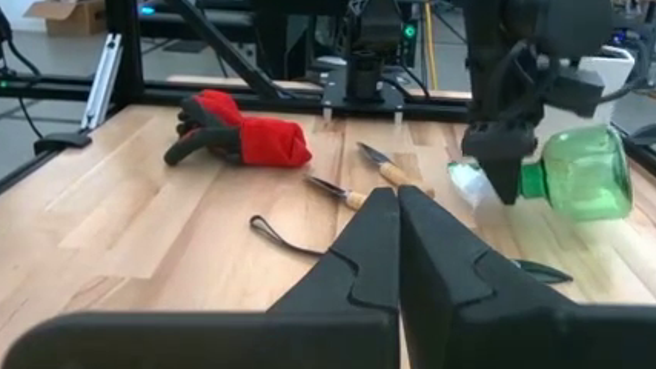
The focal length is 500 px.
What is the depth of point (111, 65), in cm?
71.2
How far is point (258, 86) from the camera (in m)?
0.76
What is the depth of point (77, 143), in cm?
59.8
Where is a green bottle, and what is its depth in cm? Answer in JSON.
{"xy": [578, 174], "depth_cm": 46.4}
